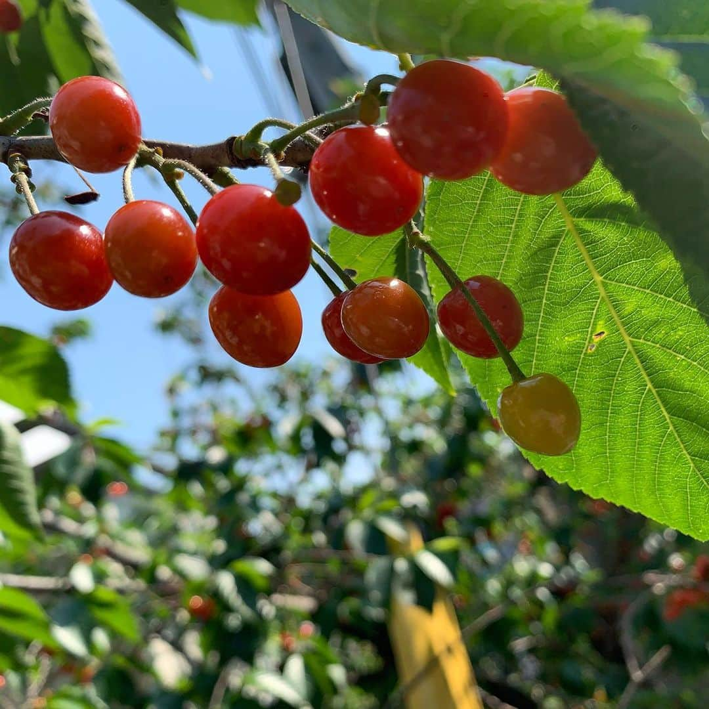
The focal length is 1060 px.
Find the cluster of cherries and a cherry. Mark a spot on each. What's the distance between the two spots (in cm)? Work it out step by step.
Cluster of cherries: at (350, 195), depth ≈ 12.1 cm
Cherry: at (448, 118), depth ≈ 11.0 cm
Difference in the image plane ≈ 1.2 cm
Depth difference = 12.1 − 11.0 = 1.1 cm
Distance = √(difference in the image plane² + depth difference²) = √(1.2² + 1.1²) = 1.6 cm
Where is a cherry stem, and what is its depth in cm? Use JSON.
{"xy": [467, 295], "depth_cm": 13.2}
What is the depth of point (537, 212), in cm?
15.2
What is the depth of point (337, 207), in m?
0.123
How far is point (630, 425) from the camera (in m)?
0.158
